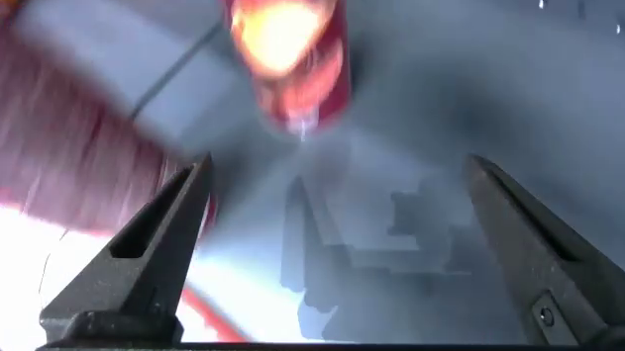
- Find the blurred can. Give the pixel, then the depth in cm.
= x=288, y=56, 16.1 cm
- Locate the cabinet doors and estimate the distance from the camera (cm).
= Not visible
